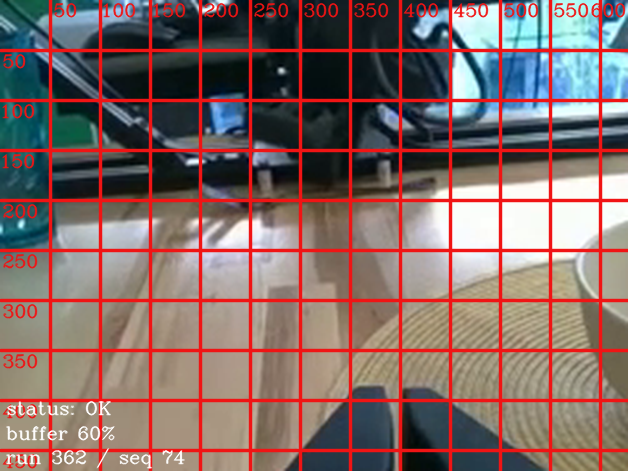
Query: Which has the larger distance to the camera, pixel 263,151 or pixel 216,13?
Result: pixel 216,13
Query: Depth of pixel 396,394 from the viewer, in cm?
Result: 40.6
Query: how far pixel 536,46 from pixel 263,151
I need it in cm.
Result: 281.1
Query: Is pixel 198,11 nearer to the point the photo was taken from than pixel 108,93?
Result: No.
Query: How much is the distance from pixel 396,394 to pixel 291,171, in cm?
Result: 36.9
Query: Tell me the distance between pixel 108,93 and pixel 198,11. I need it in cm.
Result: 42.6
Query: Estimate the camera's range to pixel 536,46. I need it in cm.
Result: 331.2
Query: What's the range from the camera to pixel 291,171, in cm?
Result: 74.3
